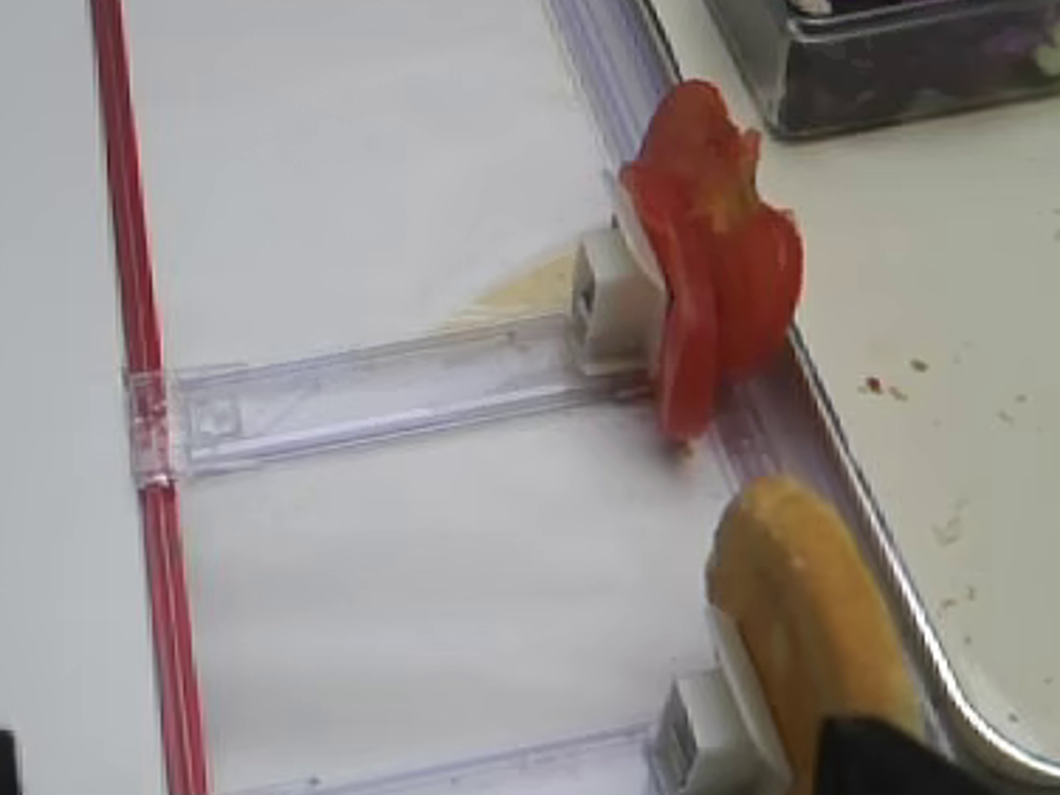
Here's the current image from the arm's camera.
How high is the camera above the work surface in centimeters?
around 32.8 centimetres
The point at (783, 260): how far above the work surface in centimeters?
around 5.5 centimetres
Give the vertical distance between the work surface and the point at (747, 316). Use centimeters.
around 4.4 centimetres
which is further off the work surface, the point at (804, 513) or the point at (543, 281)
the point at (804, 513)
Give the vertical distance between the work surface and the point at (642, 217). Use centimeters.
around 4.7 centimetres
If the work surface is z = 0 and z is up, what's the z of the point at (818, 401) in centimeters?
around 1.5 centimetres
